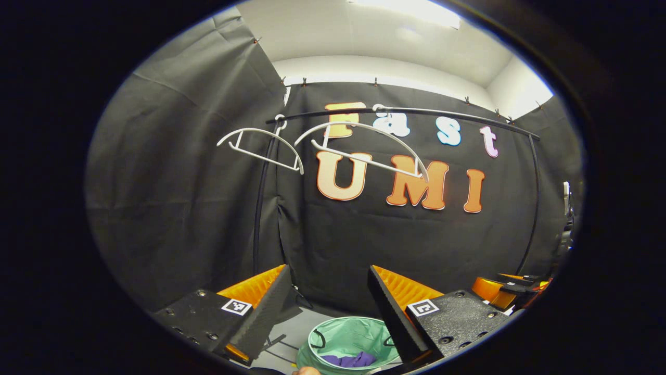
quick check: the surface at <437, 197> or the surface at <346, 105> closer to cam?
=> The surface at <437, 197>.
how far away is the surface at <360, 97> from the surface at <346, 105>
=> Around 13.7 cm.
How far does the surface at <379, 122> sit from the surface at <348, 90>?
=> Around 40.7 cm.
